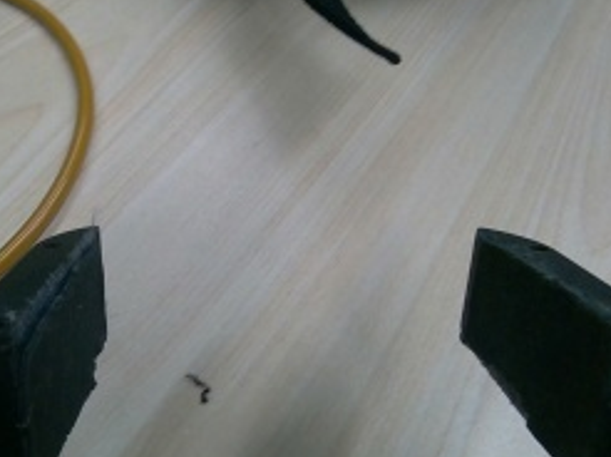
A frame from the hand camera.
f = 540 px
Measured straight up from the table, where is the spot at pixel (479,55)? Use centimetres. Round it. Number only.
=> 0
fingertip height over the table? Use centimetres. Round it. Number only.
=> 3
